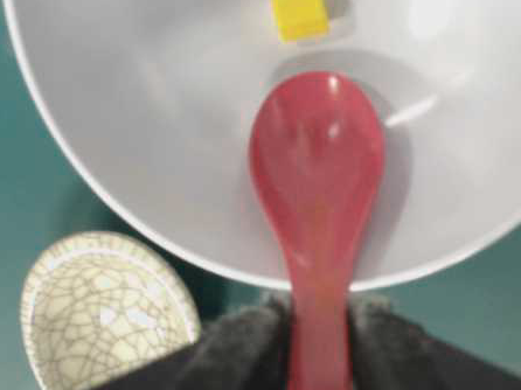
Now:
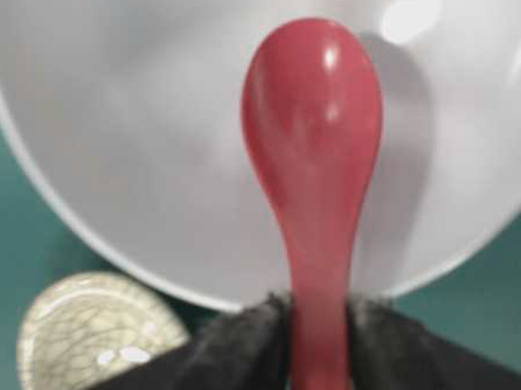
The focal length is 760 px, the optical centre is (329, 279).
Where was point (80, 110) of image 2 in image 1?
[99, 73]
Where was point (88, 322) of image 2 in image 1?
[92, 280]
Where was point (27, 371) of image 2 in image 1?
[29, 325]
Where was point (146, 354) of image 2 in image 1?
[147, 317]
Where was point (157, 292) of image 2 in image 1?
[163, 254]
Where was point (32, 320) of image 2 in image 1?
[37, 274]
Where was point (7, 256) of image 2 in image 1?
[14, 206]
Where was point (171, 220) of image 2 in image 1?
[183, 190]
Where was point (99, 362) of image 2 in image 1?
[100, 320]
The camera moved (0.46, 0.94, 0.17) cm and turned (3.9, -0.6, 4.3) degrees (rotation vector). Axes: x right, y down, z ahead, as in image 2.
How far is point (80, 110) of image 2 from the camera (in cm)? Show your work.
Same point in image 1: (99, 73)
Lens distortion: small
Corrected for the turn = (99, 73) rotated by (-3.9, 0.6, -4.3) degrees = (98, 145)
Parallax in y = 145 - 110 = 35 px
Pixels from centre = 145 - 279 = -134 px
Depth = (focal length × move down - pixels from centre × move ahead) / parallax = (760 × 0.94 - (-134) × 0.17) / 35 = (714.4 - (-22.78)) / 35 = 737.18 / 35 = 21.1 cm
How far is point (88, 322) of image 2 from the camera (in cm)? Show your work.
Same point in image 1: (92, 280)
Lens distortion: small
Corrected for the turn = (92, 280) rotated by (-3.9, 0.6, -4.3) degrees = (103, 349)
Parallax in y = 349 - 322 = 27 px
Pixels from centre = 349 - 279 = 70 px
Depth = (focal length × move down - pixels from centre × move ahead) / parallax = (760 × 0.94 - 70 × 0.17) / 27 = (714.4 - 11.9) / 27 = 702.5 / 27 = 26.0 cm
